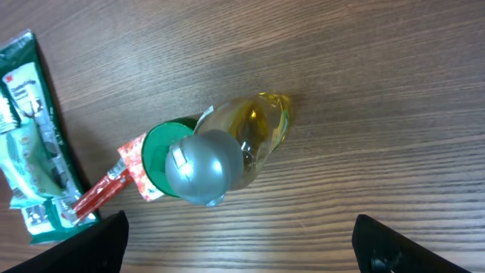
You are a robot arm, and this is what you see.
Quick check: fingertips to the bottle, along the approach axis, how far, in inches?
0.6
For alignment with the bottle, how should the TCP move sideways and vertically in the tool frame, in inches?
0.4 left / 0.8 up
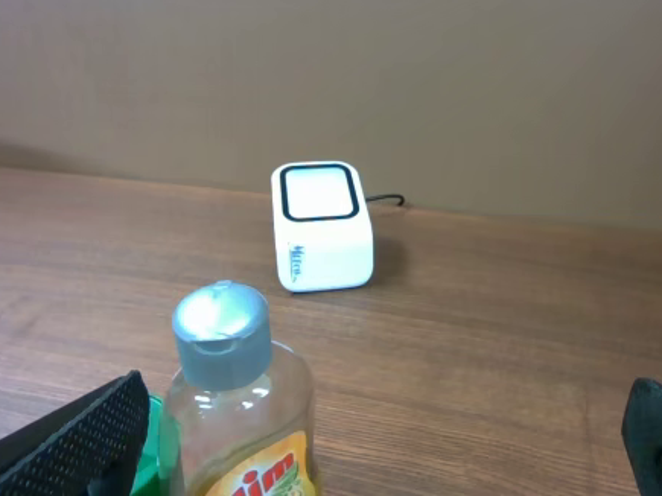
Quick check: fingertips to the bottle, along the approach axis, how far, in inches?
2.1
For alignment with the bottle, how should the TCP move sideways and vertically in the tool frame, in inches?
2.0 left / 2.4 down
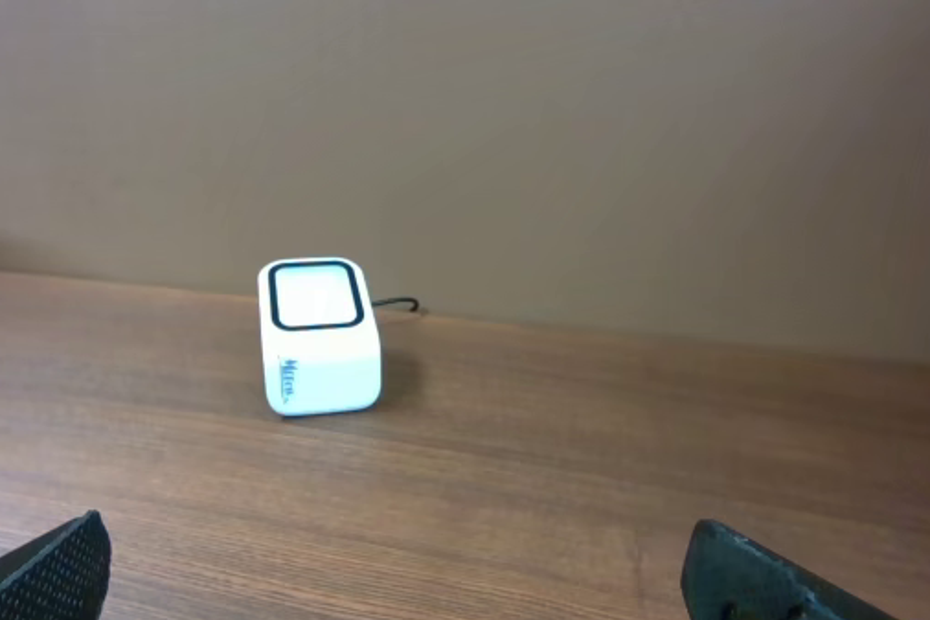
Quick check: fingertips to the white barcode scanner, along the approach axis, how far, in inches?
13.9
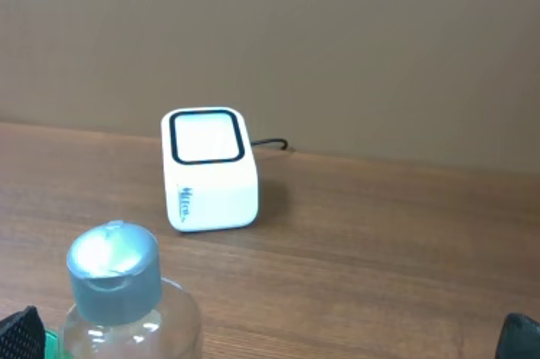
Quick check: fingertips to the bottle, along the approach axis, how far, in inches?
2.2
